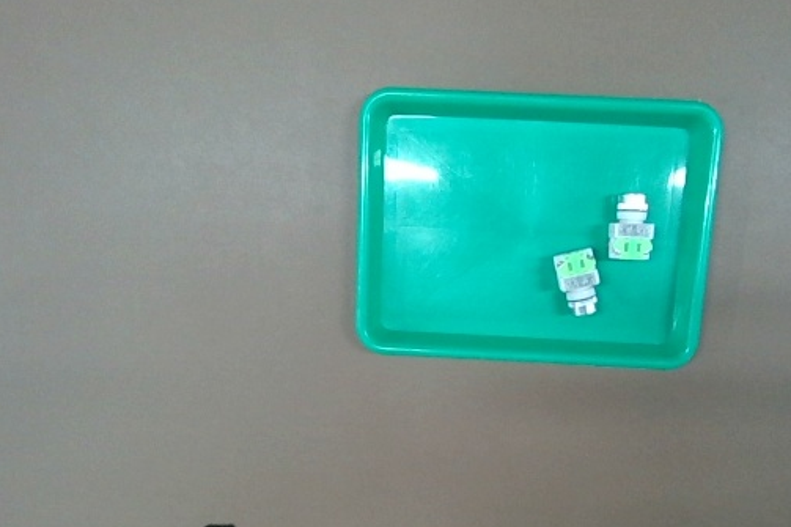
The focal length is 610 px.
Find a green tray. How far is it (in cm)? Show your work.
Position in the image: (485, 184)
Edge pixels: (360, 220), (709, 236)
Span in pixels = √((709 - 360)² + (236 - 220)²) = 349 px
Real span ≈ 33.4 cm
Distance from the camera = focal length · real span / span in pixels = 610 · 33.4 / 349 = 58.4 cm
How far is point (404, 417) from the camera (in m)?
0.646
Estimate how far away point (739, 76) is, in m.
0.573
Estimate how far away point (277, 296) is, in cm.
62.6
